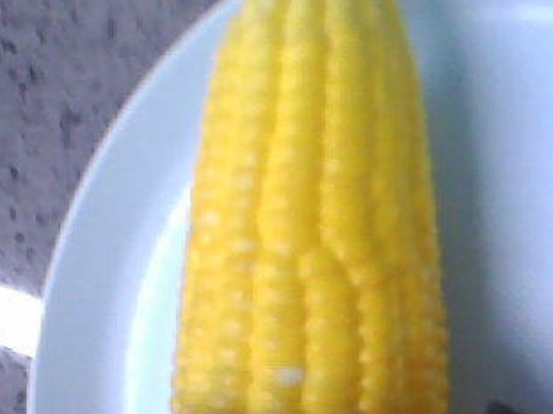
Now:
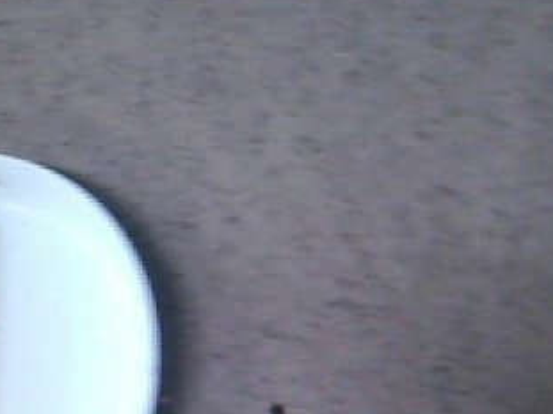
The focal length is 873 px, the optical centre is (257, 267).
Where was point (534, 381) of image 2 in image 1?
out of view
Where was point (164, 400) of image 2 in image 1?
out of view
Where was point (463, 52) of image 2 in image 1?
out of view
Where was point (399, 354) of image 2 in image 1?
out of view
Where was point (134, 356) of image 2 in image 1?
out of view
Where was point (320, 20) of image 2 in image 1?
out of view
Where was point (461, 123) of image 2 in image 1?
out of view
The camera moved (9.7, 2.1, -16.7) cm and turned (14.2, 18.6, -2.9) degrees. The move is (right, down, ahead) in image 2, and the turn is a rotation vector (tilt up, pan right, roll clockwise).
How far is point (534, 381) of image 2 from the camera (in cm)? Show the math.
Match in image 1: out of view, so can't triangulate
Depth ≈ 28.4 cm
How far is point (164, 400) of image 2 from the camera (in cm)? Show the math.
Match in image 1: out of view, so can't triangulate
Depth ≈ 31.1 cm
